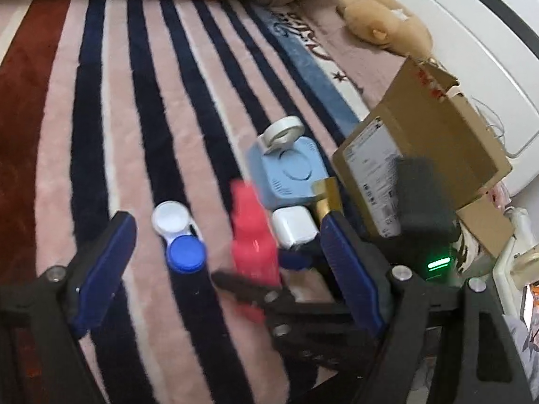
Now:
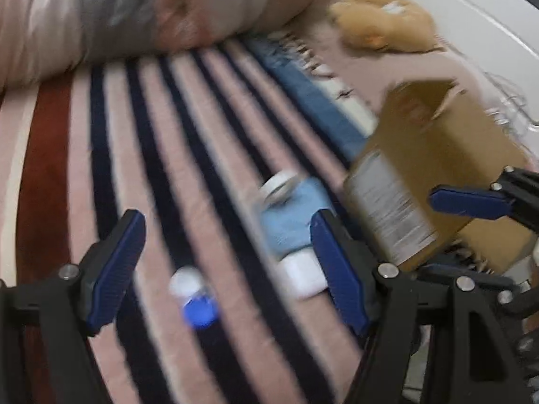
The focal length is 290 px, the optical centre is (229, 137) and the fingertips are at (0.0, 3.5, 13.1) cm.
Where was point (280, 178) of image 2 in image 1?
[286, 123]
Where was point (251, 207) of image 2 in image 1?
[243, 153]
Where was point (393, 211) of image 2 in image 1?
[387, 185]
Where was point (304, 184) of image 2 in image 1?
[302, 140]
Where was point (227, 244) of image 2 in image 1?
[216, 185]
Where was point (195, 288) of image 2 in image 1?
[179, 226]
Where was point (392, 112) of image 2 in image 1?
[407, 80]
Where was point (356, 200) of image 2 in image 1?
[350, 169]
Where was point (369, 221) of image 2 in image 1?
[358, 194]
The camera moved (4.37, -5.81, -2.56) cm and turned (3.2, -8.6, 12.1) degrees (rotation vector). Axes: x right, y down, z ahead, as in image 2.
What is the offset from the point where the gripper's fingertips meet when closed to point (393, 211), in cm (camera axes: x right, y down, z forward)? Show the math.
Same point in image 1: (387, 185)
Lens distortion: large, but it mostly cancels out here
Corrected for the turn = (387, 185) rotated by (-3.2, 8.6, -12.1) degrees = (460, 164)
Parallax in x = 460 - 393 = 67 px
Pixels from centre = 460 - 229 = 231 px
Depth = (focal length * move right - pixels from centre * move ahead) / parallax = (290 * 4.37 - 231 * (-2.56)) / 67 = (1267.3 - (-591.36)) / 67 = 1858.66 / 67 = 27.7 cm
Right of the camera ≈ 18.3 cm
Down from the camera ≈ 8.3 cm
Offset = (right, down, depth) - fingertips = (18.3, 8.3, 27.7) - (0.0, 3.5, 13.1) = (18.3, 4.8, 14.6) cm
Between the fingers? no
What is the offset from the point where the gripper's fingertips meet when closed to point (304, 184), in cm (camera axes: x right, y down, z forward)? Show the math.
Same point in image 1: (302, 140)
Lens distortion: small
Corrected for the turn = (302, 140) rotated by (-3.2, 8.6, -12.1) degrees = (351, 136)
Parallax in y = 136 - 184 = -48 px
Pixels from centre = 136 - 137 = -1 px
Depth = (focal length * move down - pixels from centre * move ahead) / parallax = (290 * (-5.81) - (-1) * (-2.56)) / (-48) = (-1684.9 - 2.56) / (-48) = -1687.46 / (-48) = 35.2 cm
Right of the camera ≈ 9.5 cm
Down from the camera ≈ 5.9 cm
Offset = (right, down, depth) - fingertips = (9.5, 5.9, 35.2) - (0.0, 3.5, 13.1) = (9.5, 2.4, 22.1) cm
Between the fingers? no
